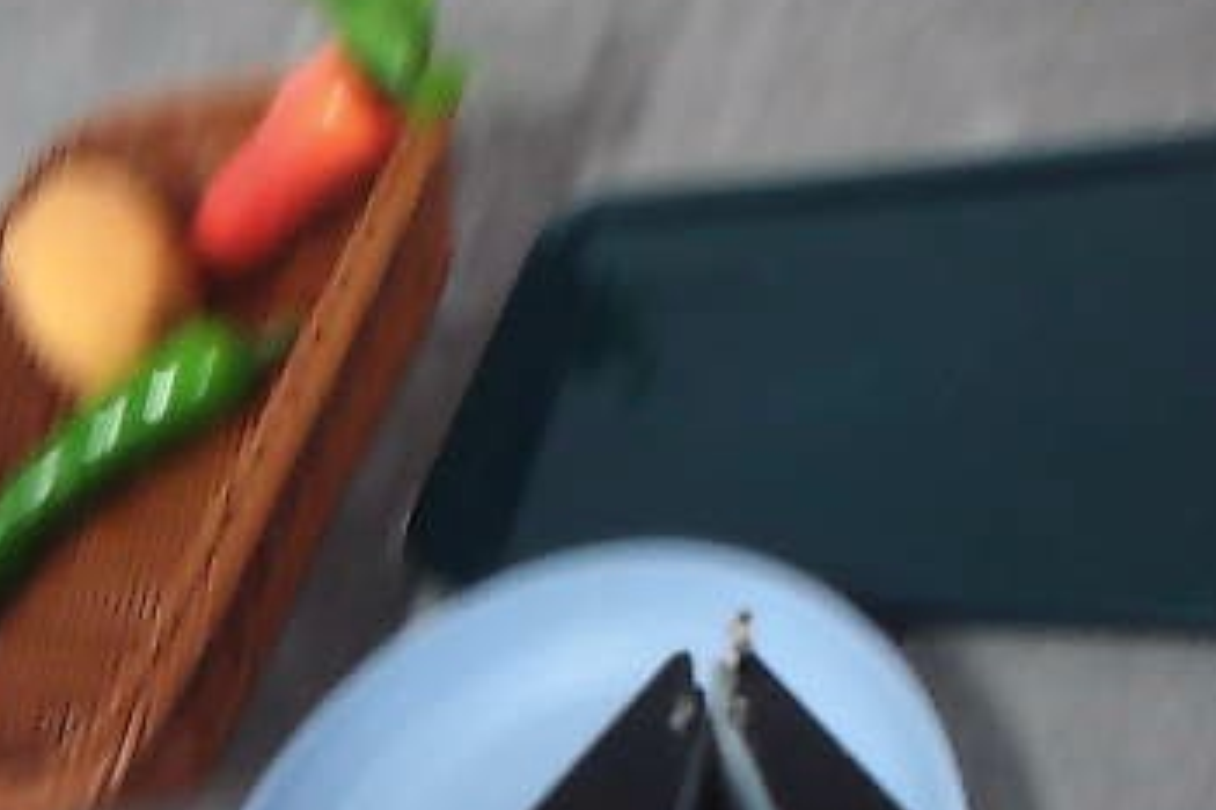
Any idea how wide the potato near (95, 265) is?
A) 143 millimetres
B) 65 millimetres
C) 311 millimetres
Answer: B
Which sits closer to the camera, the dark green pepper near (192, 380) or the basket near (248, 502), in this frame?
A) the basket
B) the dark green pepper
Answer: A
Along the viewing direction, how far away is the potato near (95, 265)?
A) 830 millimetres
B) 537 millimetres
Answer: B
